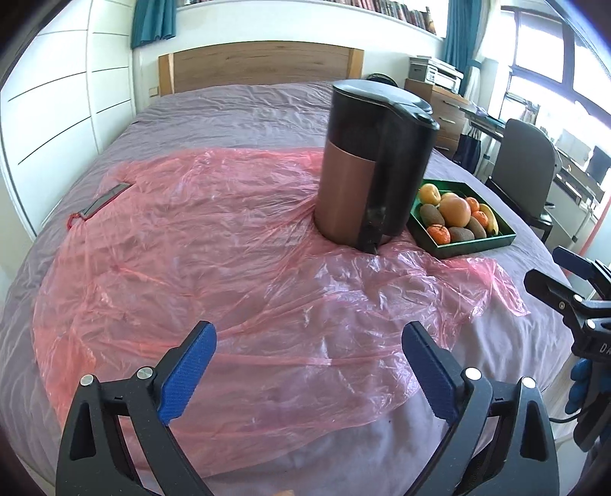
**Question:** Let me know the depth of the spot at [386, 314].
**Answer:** ~10.2 in.

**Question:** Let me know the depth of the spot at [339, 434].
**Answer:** ~6.5 in.

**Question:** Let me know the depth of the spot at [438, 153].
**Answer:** ~33.0 in.

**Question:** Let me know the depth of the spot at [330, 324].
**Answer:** ~9.8 in.

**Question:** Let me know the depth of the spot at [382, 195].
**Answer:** ~10.9 in.

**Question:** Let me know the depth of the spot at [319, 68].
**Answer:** ~52.8 in.

